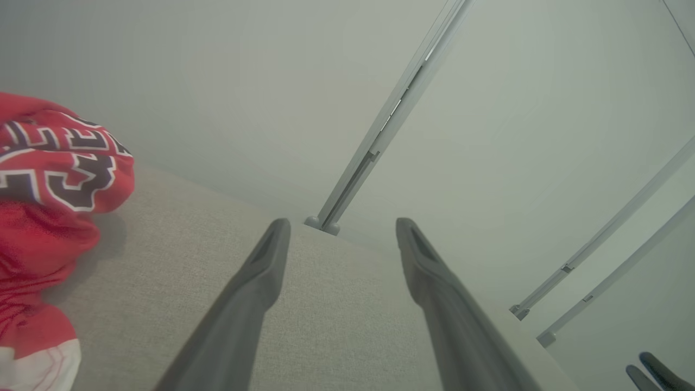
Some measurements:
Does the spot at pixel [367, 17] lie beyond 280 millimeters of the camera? Yes
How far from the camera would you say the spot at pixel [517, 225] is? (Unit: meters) 0.931 meters from the camera.
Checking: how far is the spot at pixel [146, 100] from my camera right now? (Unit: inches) Its depth is about 23.1 inches.
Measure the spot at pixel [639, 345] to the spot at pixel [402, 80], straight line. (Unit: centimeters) My estimate is 114.6 centimeters.
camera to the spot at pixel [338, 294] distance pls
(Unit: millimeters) I'd say 343 millimeters.
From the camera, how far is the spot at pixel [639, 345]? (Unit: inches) About 32.3 inches.
